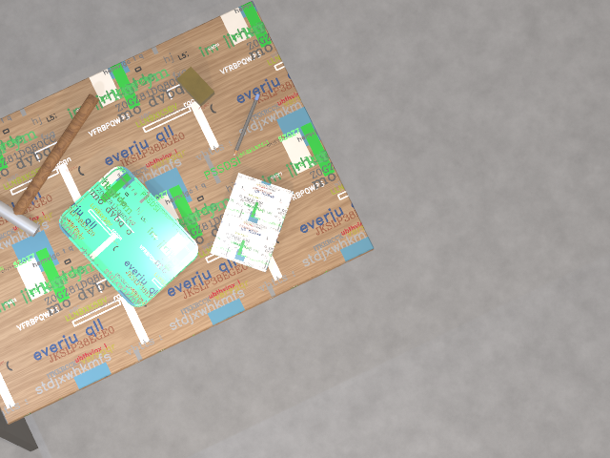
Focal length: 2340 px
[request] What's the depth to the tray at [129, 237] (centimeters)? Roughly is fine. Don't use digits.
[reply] Four hundred eighty-four centimetres.
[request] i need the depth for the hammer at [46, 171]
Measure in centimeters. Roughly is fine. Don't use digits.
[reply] Four hundred eighty-four centimetres.
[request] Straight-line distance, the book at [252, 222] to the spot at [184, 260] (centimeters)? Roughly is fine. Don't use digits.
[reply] Sixteen centimetres.
